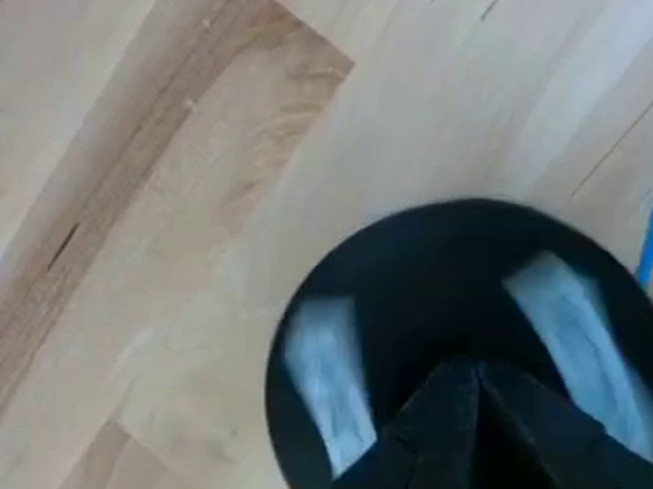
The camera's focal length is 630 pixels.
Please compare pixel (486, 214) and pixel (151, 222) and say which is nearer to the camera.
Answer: pixel (486, 214)
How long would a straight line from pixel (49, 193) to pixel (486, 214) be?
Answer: 9.6 cm
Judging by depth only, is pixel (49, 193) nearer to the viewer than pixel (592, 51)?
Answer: no
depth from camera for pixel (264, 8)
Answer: 13.2 cm
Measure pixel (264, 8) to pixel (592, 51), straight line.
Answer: 6.6 cm
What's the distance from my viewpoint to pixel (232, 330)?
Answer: 13.7 cm
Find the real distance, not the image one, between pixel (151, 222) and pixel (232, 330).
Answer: 2.9 cm
